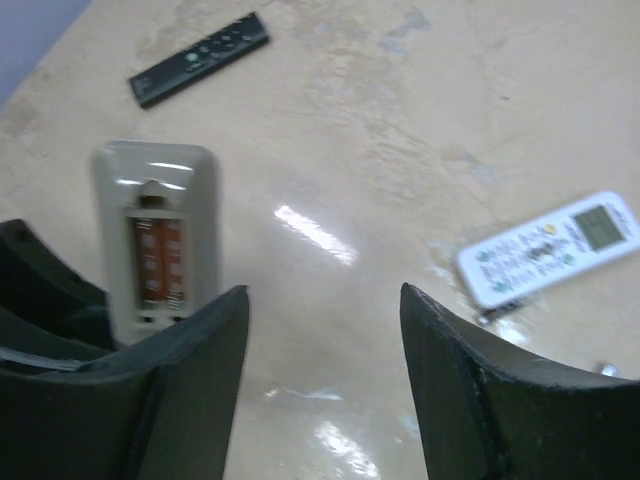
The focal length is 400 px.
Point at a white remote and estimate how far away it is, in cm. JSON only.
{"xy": [594, 230], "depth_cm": 28.8}
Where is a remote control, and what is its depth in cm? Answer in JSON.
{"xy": [238, 39], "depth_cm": 39.4}
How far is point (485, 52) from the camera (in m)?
0.362
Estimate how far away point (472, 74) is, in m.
0.359
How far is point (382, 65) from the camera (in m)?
0.376
